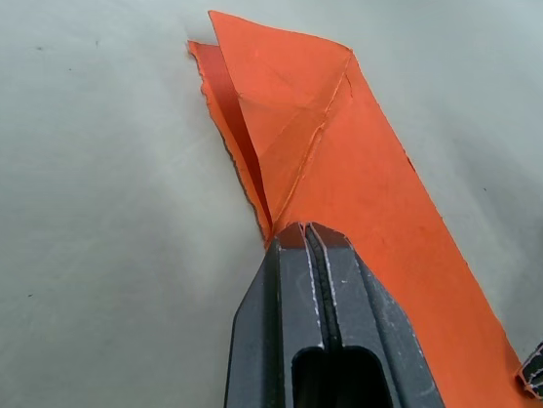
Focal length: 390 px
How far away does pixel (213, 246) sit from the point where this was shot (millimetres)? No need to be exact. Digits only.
97
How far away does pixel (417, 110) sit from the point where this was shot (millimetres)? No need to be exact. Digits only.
178
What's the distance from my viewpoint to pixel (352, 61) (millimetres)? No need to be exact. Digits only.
151
